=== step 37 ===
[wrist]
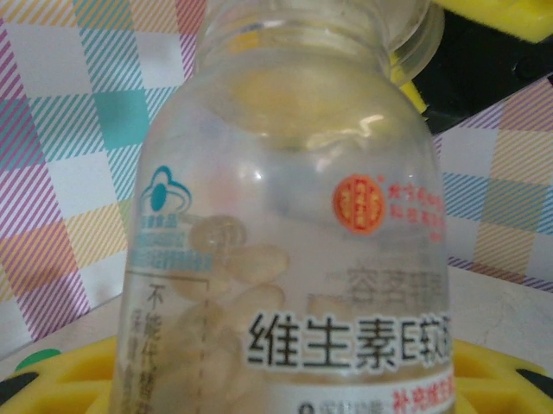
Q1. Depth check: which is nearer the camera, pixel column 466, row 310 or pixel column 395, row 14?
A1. Looks like pixel column 395, row 14.

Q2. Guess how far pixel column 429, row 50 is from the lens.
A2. Approximately 0.105 m.

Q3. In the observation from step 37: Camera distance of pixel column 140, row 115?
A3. It's about 0.580 m away.

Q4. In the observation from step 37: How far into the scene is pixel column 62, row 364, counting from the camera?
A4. Depth: 0.066 m.

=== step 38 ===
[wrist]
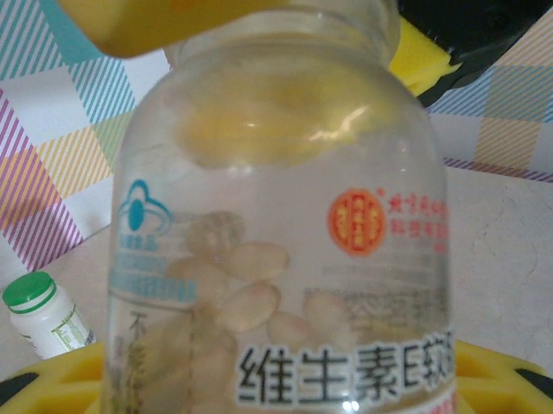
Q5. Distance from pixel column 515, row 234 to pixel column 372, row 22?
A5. My estimate is 0.489 m.

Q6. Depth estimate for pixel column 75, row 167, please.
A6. 0.520 m.

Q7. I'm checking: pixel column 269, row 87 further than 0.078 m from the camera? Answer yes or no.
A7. no

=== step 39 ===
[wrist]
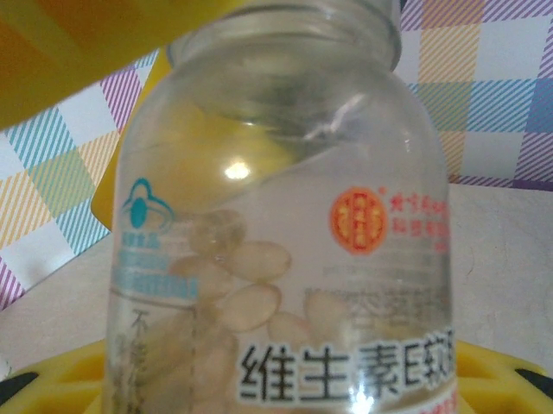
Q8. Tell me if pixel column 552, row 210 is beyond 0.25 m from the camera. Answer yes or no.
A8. yes

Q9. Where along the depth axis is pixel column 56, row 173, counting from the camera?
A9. Roughly 0.540 m.

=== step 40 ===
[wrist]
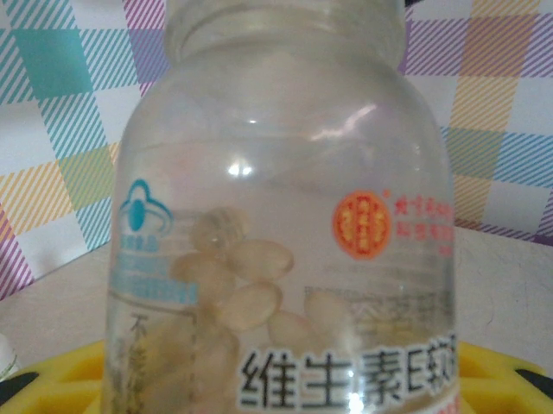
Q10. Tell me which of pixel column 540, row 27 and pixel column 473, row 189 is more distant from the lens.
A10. It's pixel column 473, row 189.

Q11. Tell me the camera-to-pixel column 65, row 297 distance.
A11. About 0.474 m.

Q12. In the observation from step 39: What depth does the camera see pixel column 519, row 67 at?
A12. Roughly 0.531 m from the viewpoint.

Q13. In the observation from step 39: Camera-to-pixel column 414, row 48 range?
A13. About 0.585 m.

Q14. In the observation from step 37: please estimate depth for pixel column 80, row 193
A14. About 0.520 m.

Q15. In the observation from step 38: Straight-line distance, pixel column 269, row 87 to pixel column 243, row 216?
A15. Best guess: 0.024 m.

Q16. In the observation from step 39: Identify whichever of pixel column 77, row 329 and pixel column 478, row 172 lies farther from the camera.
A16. Pixel column 478, row 172, it's more distant.

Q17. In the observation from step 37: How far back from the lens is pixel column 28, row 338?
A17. 0.497 m or so.

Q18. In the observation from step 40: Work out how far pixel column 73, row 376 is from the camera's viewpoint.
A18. It's 0.063 m away.

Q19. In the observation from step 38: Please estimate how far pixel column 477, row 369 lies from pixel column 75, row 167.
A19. I'd say 0.577 m.

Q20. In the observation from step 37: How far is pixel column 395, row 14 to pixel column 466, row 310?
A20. 0.547 m

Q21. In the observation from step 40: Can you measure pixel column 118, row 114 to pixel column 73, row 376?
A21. The distance is about 0.599 m.

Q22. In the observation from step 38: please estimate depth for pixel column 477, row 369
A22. I'd estimate 0.065 m.

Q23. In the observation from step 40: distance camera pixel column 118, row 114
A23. 0.582 m from the camera.

